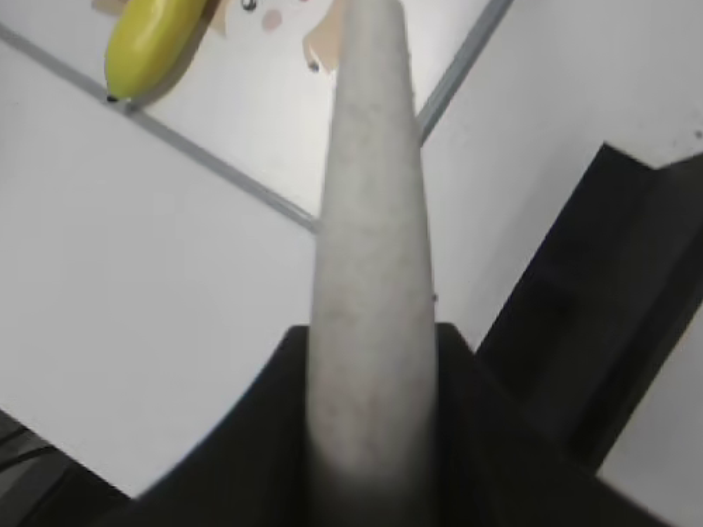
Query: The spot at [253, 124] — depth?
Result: 0.395 m
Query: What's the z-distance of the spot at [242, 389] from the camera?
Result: 0.409 m
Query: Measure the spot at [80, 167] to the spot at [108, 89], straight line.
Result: 0.060 m
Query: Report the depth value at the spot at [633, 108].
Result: 0.361 m
